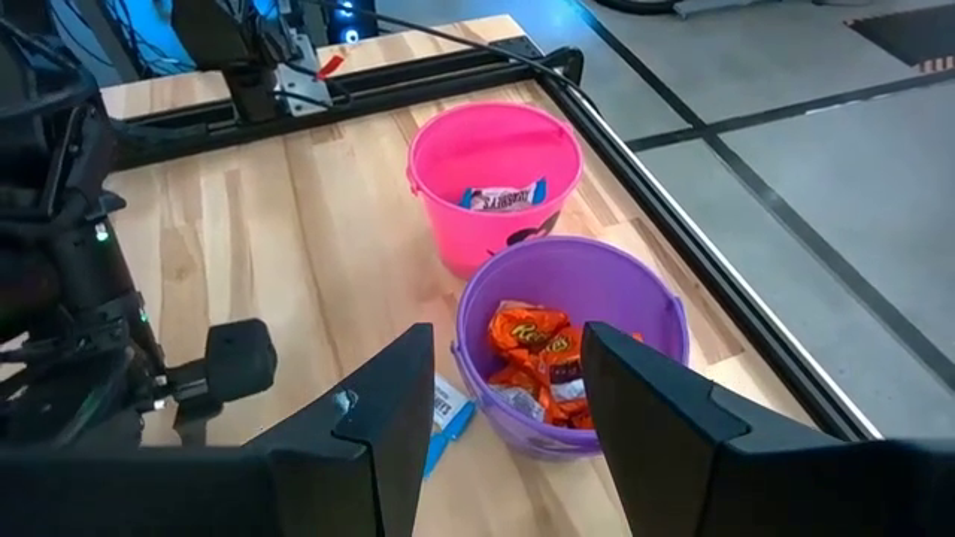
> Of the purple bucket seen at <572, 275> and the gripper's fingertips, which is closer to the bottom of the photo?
The gripper's fingertips are nearer the bottom of the photo than the purple bucket seen at <572, 275>.
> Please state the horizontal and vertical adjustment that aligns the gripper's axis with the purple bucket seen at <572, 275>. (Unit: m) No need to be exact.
Aligning the claw with the purple bucket seen at <572, 275> in the gripper's own frame takes 0.06 metres right and 0.08 metres down.
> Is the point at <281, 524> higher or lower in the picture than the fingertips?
In the picture, the point at <281, 524> appears lower than the fingertips.
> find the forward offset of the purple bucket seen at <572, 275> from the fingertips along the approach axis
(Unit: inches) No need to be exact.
The purple bucket seen at <572, 275> is 10 inches ahead.
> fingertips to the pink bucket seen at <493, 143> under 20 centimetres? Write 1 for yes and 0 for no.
0
